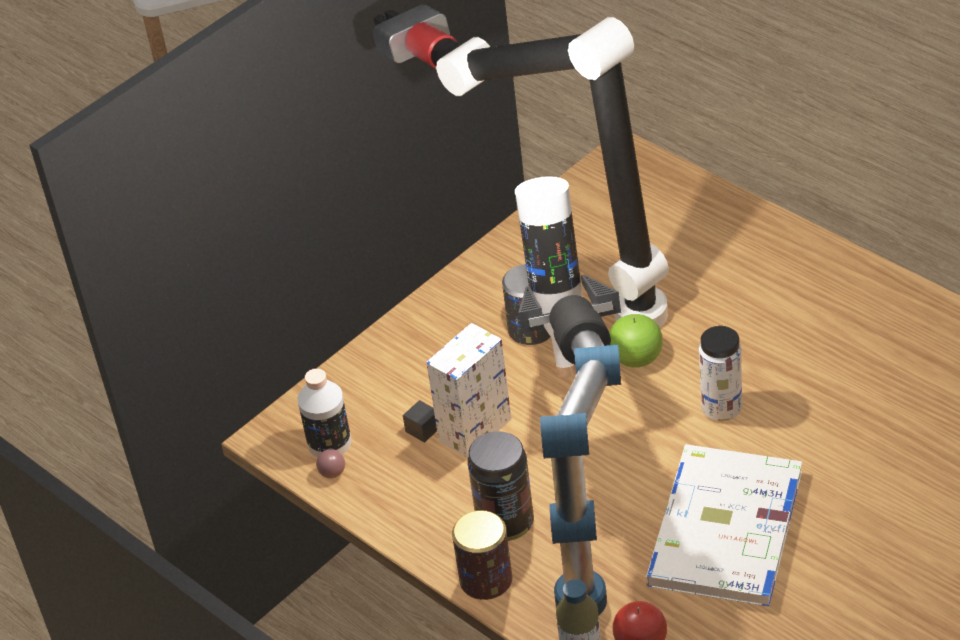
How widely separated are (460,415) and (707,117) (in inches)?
77.86

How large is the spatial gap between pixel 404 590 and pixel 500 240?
825mm

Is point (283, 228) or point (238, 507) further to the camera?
point (238, 507)

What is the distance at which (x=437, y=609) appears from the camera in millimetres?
3988

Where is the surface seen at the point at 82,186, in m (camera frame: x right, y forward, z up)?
(-0.583, 3.182, 0.196)

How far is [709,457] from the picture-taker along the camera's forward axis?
3.114 meters

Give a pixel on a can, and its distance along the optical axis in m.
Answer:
[482, 555], 2.924 m

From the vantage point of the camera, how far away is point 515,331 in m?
3.329

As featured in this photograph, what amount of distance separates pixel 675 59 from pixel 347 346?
195.0 centimetres

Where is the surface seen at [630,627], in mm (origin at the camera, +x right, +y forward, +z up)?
(198, 2861, -405)

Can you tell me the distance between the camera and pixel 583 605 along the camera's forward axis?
2805 millimetres

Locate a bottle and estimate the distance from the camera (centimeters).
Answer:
(549, 249), 308.2 centimeters

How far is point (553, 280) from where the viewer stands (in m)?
3.104

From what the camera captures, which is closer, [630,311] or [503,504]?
[503,504]

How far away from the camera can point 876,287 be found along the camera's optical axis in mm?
3363

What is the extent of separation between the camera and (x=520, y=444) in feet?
9.820

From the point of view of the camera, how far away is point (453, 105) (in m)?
3.767

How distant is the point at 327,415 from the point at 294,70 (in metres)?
0.599

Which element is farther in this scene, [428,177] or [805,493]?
[428,177]
